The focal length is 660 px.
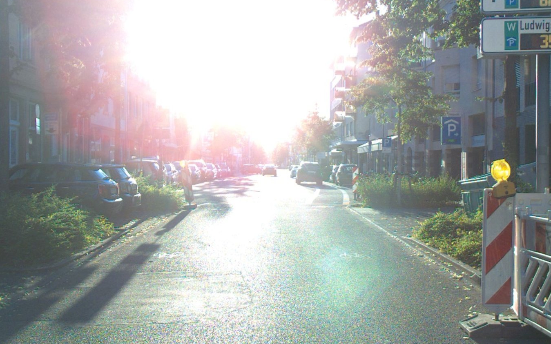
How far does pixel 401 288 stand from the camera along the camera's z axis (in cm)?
820

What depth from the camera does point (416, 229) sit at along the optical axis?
1509 cm

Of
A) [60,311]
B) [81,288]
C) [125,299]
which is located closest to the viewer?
[60,311]

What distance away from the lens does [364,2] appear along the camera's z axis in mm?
12505

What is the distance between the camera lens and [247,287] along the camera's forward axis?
8.08 metres

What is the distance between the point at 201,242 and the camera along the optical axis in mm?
12676

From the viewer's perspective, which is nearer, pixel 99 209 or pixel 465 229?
pixel 465 229

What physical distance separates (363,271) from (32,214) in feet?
17.7

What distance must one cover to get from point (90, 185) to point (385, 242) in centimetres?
693

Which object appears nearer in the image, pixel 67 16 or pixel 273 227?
pixel 67 16

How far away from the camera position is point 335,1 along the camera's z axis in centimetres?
1313

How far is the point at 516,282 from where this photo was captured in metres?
6.25

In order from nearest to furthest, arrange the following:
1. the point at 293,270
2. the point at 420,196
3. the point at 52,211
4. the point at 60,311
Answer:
1. the point at 60,311
2. the point at 293,270
3. the point at 52,211
4. the point at 420,196

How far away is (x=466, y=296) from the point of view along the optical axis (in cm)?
780

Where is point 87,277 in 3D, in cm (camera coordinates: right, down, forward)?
(-261, 139, 924)

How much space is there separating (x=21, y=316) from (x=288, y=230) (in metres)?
8.37

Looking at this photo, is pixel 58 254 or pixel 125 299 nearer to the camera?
pixel 125 299

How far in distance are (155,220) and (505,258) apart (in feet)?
40.7

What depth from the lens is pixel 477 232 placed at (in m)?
10.2

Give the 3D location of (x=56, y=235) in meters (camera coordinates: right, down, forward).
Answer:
(-3.39, 0.94, 10.33)

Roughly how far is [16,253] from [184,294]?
3360mm

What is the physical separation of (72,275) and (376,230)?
7.55 m

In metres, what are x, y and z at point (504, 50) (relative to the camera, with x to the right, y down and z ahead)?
(3.28, -1.66, 9.36)
